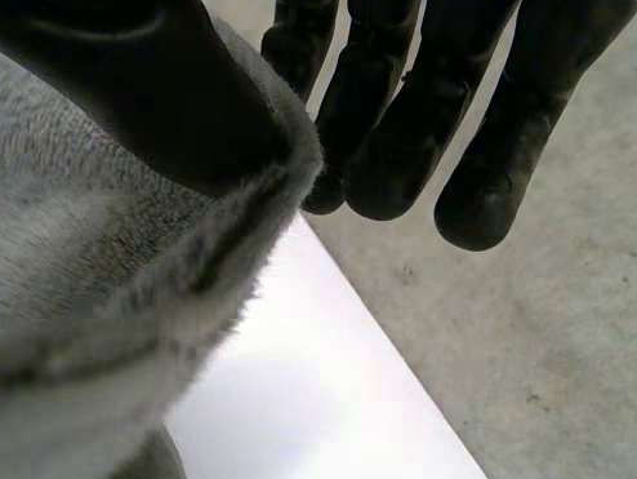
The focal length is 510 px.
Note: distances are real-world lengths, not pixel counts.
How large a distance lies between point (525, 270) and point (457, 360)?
139mm

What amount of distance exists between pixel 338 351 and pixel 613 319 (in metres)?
0.294

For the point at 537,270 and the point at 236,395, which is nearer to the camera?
the point at 236,395

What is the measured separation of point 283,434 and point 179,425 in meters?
0.098

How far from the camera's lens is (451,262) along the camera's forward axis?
2.028ft

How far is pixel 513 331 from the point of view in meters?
0.585

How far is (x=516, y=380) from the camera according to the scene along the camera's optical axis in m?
0.586

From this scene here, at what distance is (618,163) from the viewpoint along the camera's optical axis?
20.51 inches

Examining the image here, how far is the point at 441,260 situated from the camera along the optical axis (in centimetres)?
62.5

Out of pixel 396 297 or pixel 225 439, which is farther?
pixel 396 297

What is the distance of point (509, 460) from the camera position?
0.595m

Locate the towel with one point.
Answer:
[49, 309]

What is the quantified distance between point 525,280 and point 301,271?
0.262 metres

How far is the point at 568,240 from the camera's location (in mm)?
550

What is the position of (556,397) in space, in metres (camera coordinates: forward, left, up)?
(0.565, -0.267, -0.177)

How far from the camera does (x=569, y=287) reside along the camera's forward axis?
1.811 ft

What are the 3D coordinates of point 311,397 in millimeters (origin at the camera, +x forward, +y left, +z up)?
(487, 7, -152)

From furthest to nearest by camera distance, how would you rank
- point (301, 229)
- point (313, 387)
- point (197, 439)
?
point (301, 229) > point (313, 387) > point (197, 439)
